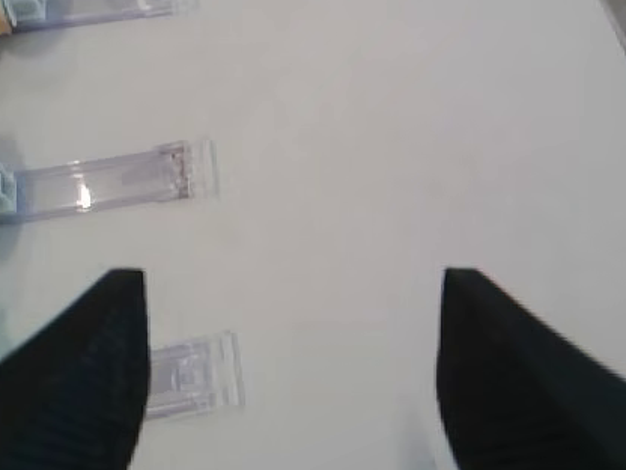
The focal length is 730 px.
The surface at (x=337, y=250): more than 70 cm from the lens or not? No.
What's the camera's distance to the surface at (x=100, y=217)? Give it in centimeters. 43.2 cm.
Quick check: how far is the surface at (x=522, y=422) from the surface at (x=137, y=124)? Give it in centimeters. 40.6 cm.
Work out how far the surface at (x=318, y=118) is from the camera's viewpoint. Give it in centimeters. 45.9 cm.
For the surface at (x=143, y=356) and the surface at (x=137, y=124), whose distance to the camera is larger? The surface at (x=137, y=124).
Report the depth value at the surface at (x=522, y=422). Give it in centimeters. 8.8 cm.
